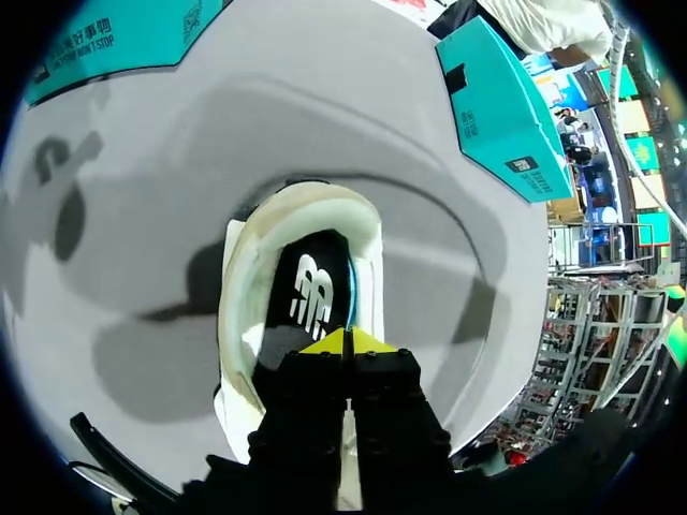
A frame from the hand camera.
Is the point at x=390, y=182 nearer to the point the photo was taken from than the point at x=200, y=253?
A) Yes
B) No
B
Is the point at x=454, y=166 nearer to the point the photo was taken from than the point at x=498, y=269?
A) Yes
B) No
A
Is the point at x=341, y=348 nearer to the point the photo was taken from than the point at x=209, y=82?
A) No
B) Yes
B
